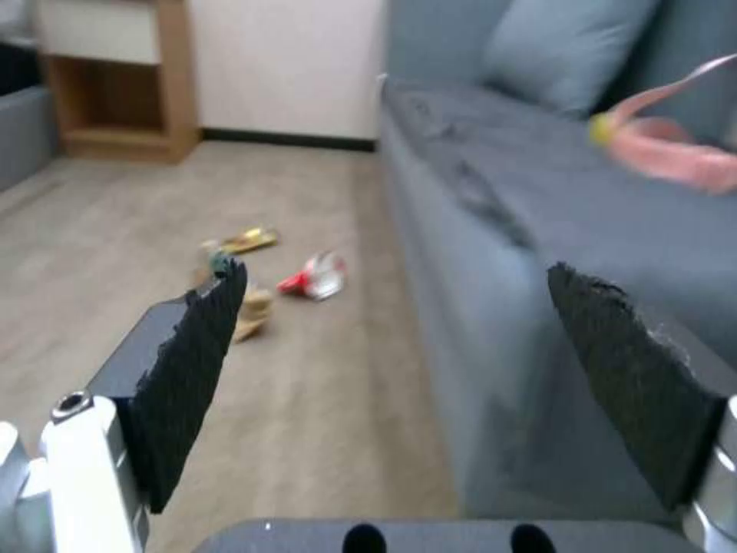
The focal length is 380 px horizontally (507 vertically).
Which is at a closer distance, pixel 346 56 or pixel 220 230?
pixel 220 230

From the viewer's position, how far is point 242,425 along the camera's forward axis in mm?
601

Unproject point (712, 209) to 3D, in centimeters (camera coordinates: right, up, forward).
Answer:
(46.8, 7.2, 50.7)

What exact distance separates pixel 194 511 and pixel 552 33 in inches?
47.42

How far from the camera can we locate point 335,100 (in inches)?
68.71

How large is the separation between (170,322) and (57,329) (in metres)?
0.841

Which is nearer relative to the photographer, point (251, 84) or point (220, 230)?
point (220, 230)

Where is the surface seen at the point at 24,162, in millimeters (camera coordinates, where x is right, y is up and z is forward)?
(-1133, 287, 1214)

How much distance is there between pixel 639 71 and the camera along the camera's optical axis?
989 millimetres

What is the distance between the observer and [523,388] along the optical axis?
35.8 cm

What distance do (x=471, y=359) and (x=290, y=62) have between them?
153.2 centimetres

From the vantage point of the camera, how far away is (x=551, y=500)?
0.392 m

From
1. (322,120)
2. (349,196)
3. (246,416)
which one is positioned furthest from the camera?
(322,120)

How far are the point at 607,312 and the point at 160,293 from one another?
0.910 meters

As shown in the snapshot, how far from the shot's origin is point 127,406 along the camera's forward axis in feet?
0.233

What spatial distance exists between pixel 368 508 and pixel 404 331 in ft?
1.160

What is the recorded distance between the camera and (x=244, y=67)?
5.430 ft

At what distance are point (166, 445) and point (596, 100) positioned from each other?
1.168 meters

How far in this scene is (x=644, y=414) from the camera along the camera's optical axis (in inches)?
3.41

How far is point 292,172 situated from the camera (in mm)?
1522

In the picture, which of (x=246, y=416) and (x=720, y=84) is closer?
(x=246, y=416)

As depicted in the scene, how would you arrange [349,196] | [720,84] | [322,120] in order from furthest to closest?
[322,120] → [349,196] → [720,84]

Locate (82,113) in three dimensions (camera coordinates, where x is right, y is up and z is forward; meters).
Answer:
(-1.134, 0.491, 1.459)
